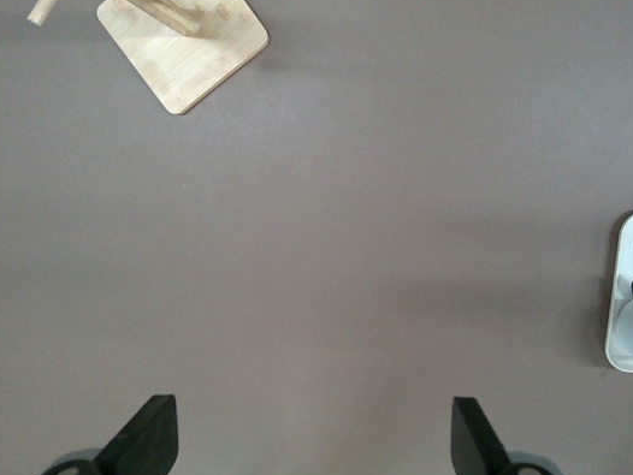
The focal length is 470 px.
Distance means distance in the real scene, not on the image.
The straight-line distance between the point at (x=3, y=266) and the point at (x=489, y=349) is 69 centimeters.
The point at (x=408, y=434) lies at a distance from the point at (x=407, y=387) of about 7 centimeters.
Going straight from the point at (x=82, y=67) to the point at (x=203, y=346) covers 41 centimeters.
Seen from the camera, the point at (x=489, y=349) lies at a depth of 62 centimeters.
From the viewpoint of this photo, the point at (x=203, y=346) is 67 centimeters away.
